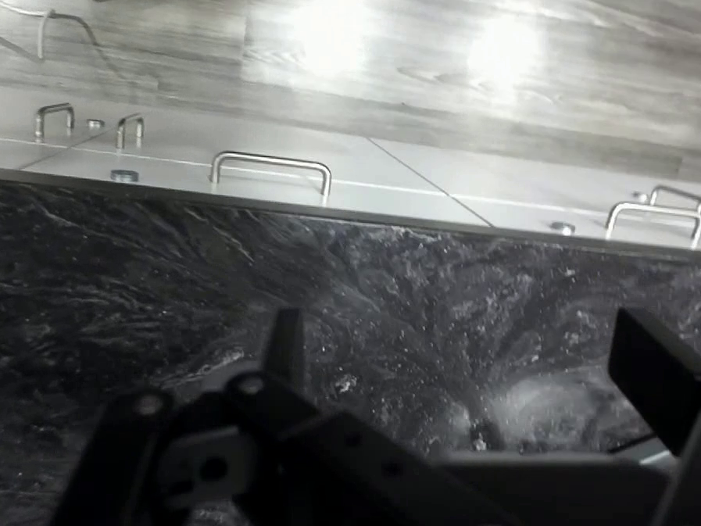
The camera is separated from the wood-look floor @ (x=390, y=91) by 127.5 cm.
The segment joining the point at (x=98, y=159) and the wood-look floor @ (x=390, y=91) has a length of 85.6 cm.
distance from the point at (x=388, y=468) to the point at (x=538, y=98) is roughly 139.8 cm
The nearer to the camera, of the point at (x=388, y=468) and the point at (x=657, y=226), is the point at (x=388, y=468).
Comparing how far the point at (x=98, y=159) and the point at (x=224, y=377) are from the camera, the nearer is the point at (x=224, y=377).
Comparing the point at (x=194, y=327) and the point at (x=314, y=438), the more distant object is the point at (x=194, y=327).
